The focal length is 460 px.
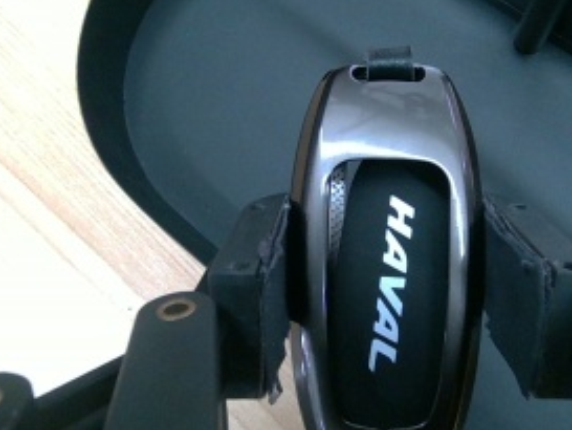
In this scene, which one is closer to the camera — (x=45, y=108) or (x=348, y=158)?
(x=348, y=158)

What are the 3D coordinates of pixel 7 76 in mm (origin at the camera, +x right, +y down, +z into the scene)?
(-130, -66, 231)

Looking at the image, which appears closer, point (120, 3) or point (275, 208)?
point (275, 208)

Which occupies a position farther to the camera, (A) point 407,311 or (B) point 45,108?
(B) point 45,108

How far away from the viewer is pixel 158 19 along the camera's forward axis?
213 mm

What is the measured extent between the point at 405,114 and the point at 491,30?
12.4 centimetres

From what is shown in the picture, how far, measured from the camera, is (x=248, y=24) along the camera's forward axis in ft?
0.664

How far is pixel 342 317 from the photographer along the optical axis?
84 mm

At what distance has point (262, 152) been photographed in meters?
0.192

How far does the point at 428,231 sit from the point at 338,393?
34 millimetres

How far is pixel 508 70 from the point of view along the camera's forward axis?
0.558 ft

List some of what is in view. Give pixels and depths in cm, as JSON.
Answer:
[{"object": "black oval tray", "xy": [216, 68], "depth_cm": 20.3}, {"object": "glossy dark car key fob", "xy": [386, 202], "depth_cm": 8.3}]

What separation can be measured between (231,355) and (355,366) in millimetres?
25

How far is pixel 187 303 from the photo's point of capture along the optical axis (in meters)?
0.070

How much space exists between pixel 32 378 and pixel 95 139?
104 millimetres

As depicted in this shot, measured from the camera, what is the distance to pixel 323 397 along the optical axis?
86 mm

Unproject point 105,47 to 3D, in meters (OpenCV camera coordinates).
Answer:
(-0.074, -0.070, 0.199)

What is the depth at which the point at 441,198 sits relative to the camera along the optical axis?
0.264 ft
